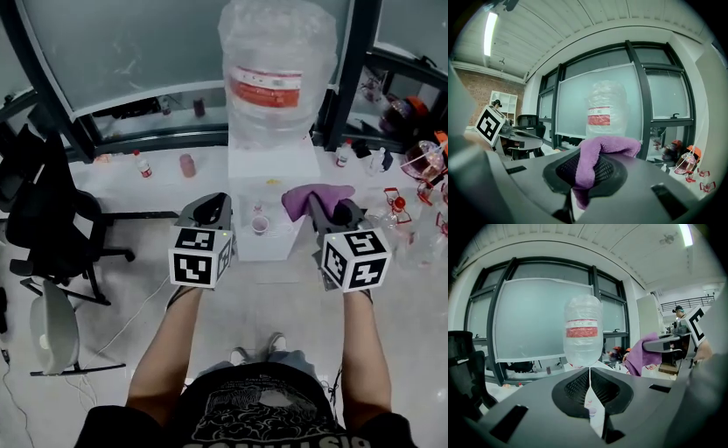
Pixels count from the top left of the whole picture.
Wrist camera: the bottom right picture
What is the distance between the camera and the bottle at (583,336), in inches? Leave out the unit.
13.5
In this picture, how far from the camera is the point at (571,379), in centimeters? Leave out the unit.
6.8
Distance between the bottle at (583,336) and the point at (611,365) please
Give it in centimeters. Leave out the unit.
116.6
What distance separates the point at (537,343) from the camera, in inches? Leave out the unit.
29.2
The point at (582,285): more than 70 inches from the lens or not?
No.
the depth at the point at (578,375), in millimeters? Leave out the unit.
79
